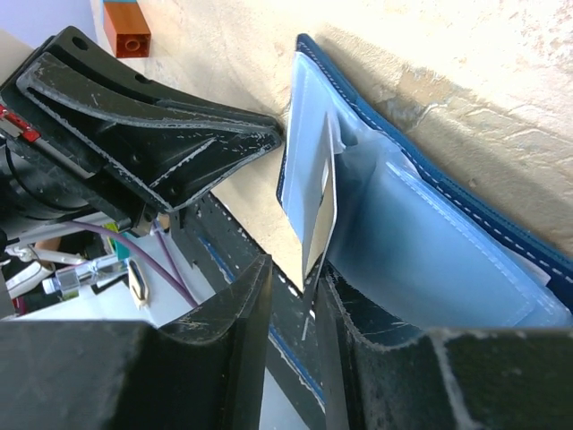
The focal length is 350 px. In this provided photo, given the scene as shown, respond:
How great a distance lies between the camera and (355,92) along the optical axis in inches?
5.79

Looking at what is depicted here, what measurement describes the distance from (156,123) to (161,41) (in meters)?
0.190

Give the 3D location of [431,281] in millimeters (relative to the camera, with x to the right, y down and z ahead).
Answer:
(52, 23, 132)

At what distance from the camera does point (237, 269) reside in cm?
31.8

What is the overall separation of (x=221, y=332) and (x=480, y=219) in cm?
9.1

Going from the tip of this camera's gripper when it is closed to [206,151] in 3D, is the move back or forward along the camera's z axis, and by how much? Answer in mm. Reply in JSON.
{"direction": "forward", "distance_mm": 50}

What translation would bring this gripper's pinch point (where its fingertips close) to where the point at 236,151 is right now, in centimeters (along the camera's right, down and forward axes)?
(-3.1, -5.7, 5.2)

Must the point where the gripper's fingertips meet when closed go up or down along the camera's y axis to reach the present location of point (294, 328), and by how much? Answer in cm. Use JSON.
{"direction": "down", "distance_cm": 6.2}

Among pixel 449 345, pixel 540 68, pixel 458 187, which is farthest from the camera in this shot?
pixel 458 187

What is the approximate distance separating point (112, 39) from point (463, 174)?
1.139ft

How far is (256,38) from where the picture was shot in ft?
0.664

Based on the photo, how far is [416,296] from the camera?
140mm

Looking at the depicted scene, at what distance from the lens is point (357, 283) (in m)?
0.167

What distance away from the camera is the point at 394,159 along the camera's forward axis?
132mm

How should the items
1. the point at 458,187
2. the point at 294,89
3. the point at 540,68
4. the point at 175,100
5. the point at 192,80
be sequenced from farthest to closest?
the point at 192,80 → the point at 175,100 → the point at 294,89 → the point at 458,187 → the point at 540,68

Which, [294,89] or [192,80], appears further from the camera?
[192,80]

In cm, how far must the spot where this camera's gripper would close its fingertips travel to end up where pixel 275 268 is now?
11.7

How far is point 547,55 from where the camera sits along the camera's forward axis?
0.318 feet

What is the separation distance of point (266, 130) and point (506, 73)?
119mm

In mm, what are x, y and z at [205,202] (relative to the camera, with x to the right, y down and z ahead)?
(-84, -17, 335)

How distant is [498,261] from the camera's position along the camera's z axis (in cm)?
11.0

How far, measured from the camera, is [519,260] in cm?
10.6

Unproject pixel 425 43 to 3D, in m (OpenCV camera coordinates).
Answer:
(0.047, -0.063, 0.124)

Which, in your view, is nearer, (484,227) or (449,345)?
(449,345)

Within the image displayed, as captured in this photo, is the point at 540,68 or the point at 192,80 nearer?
the point at 540,68

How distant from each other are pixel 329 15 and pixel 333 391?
0.492 feet

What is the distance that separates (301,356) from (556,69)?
22.9cm
